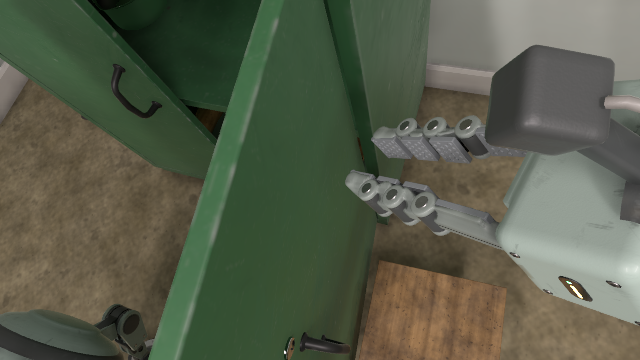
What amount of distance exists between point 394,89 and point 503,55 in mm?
503

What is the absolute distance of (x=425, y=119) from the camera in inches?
47.10

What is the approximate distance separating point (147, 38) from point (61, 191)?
788mm

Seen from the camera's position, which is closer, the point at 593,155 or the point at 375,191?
the point at 593,155

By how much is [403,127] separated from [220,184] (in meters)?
0.124

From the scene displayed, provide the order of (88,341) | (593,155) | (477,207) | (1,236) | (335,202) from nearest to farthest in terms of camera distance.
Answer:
(593,155) → (335,202) → (88,341) → (477,207) → (1,236)

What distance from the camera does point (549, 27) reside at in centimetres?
91.5

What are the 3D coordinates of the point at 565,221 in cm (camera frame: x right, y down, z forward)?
(8.7, 1.5, 14.4)

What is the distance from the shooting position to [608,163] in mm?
121

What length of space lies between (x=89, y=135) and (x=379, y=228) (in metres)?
1.072

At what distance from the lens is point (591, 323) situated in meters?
0.924

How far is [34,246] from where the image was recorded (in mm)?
1304

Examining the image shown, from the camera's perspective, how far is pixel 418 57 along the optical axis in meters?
0.923

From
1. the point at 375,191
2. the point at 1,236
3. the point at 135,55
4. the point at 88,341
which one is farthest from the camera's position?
the point at 1,236

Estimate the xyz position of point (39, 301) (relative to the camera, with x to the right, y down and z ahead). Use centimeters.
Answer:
(-85.0, 36.8, 122.6)

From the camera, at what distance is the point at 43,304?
1.220 meters

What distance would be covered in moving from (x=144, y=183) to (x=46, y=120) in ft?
1.766

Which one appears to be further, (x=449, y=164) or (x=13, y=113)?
(x=13, y=113)

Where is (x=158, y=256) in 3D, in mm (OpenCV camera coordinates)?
(-480, 227, 1203)

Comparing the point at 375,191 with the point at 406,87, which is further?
the point at 406,87

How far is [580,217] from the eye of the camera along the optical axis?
141mm

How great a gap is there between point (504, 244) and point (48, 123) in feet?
5.674

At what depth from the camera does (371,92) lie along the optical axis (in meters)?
0.537
